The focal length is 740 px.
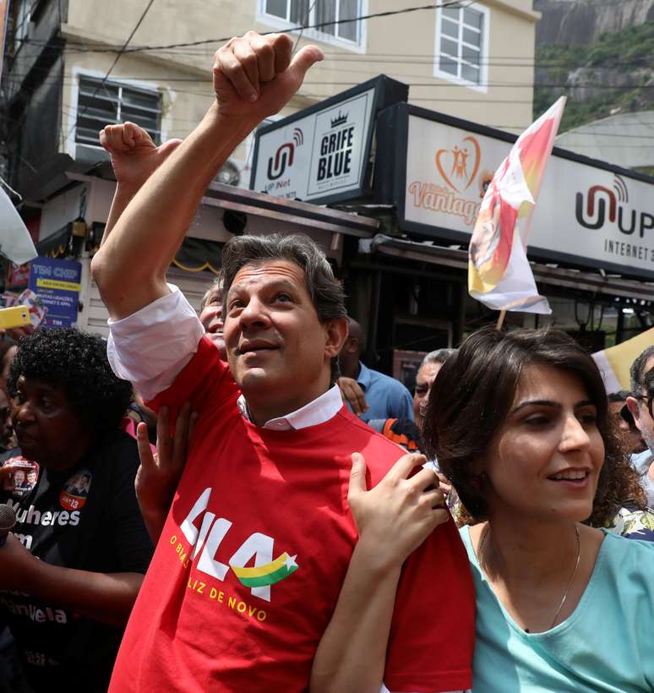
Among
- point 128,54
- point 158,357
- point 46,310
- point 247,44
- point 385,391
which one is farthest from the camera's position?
point 128,54

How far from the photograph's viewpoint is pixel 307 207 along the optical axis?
285 inches

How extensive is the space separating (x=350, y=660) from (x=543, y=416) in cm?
64

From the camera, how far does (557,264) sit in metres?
8.89

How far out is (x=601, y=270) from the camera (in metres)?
9.02

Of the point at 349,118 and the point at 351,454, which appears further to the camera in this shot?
the point at 349,118

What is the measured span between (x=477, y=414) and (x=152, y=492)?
796 mm

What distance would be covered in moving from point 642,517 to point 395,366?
6.06m

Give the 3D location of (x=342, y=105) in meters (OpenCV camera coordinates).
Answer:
(0.18, -2.70, 8.27)

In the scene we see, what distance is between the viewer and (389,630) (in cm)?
136

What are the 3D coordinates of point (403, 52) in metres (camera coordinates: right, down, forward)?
(1.62, -6.24, 15.66)

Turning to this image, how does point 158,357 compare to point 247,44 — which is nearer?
point 247,44

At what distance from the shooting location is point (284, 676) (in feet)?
4.49

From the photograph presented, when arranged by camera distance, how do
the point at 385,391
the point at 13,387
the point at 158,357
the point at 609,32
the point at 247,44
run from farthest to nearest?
the point at 609,32 > the point at 385,391 > the point at 13,387 > the point at 158,357 > the point at 247,44

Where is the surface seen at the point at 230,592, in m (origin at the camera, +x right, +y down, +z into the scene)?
(-0.19, 0.48, 1.43)

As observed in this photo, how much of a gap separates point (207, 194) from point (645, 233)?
233 inches

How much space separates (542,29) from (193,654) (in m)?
68.4

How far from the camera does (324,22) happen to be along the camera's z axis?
15.1m

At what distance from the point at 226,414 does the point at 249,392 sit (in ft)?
0.58

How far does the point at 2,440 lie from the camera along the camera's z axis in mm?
3064

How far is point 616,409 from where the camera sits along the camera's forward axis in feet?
13.6

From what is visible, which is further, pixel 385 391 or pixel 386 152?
pixel 386 152

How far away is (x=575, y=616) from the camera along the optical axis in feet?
4.77
